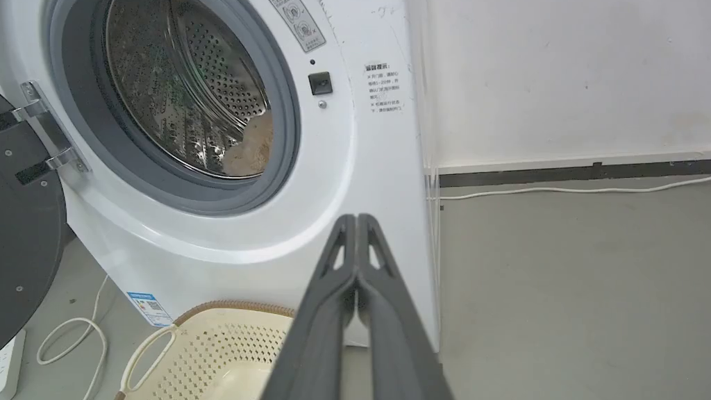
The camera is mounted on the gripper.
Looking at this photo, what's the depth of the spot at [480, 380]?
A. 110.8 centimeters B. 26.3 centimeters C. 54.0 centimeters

C

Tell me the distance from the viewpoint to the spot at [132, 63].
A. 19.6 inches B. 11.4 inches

A

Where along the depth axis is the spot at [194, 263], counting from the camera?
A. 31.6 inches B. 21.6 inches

B

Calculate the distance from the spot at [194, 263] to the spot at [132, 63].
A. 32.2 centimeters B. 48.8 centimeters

A

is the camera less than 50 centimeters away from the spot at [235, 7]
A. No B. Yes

B

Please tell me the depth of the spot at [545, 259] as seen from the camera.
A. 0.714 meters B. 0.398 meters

A

